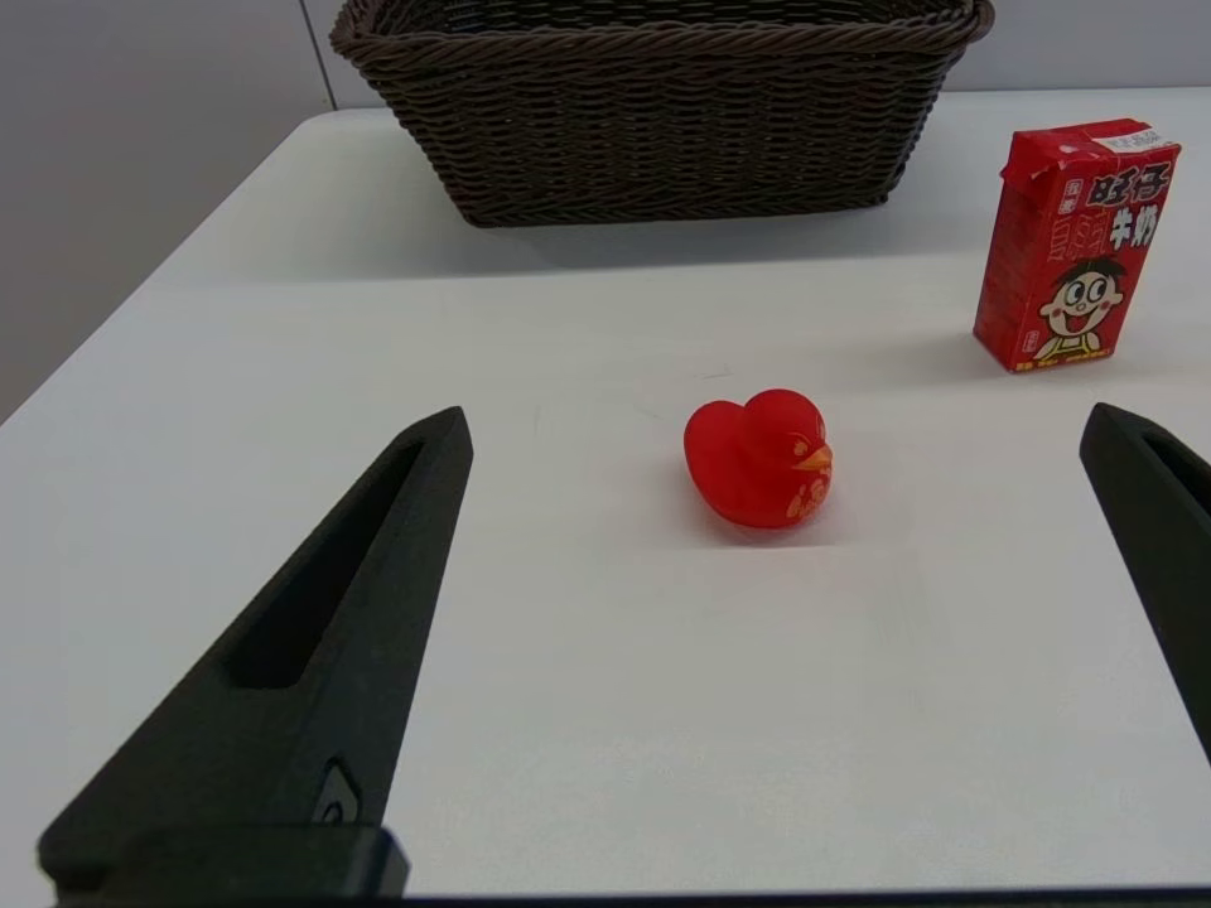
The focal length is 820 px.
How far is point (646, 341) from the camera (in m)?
0.345
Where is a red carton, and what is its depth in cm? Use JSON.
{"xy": [1086, 174], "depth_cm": 27.1}
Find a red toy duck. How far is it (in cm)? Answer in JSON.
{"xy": [756, 445], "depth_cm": 24.3}
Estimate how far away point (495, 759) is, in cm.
20.3
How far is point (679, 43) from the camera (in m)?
0.338
